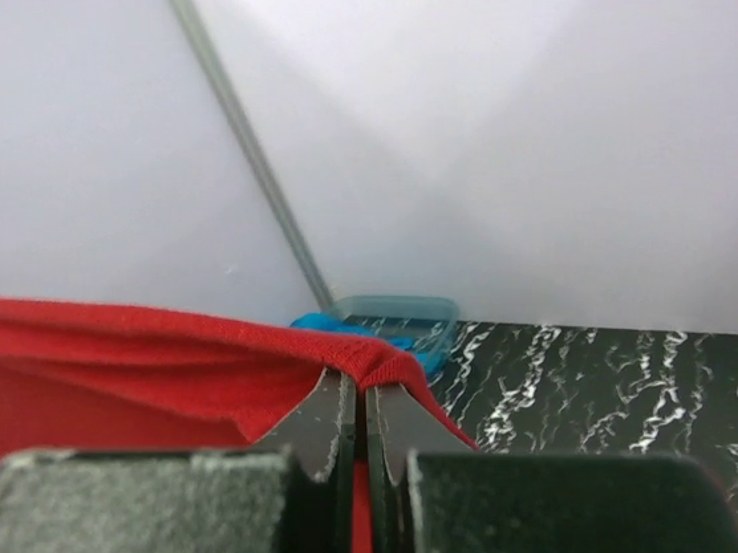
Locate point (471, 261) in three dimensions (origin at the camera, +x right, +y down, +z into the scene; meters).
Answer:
(0.199, -0.028, 1.010)

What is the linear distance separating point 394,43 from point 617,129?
35.7 cm

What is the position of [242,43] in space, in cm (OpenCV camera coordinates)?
(-23.7, -43.7, 97.8)

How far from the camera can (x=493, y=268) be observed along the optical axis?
3.254ft

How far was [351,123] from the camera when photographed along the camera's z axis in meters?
0.955

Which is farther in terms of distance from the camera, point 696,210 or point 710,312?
point 710,312

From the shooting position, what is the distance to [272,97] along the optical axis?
1.015m

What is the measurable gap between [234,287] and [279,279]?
0.413ft

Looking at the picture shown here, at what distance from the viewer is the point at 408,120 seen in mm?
886

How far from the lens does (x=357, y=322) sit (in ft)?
4.114

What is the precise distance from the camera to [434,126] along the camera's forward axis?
2.846 ft

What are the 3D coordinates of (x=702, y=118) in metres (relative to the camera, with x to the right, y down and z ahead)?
(0.423, -0.200, 0.658)

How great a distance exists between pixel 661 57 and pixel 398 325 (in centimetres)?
72.3

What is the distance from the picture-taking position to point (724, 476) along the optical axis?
0.032 m

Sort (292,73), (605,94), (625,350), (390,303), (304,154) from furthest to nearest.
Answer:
(390,303)
(304,154)
(292,73)
(625,350)
(605,94)

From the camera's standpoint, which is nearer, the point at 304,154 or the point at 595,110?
the point at 595,110

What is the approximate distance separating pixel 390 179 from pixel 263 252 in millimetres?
348

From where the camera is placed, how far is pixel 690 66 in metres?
0.632

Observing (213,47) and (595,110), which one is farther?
(213,47)

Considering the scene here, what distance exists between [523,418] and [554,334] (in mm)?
209

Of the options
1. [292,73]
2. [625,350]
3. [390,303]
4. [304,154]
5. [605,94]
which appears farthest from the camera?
[390,303]

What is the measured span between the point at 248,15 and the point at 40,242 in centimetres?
52.5

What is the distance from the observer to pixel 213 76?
103.6cm
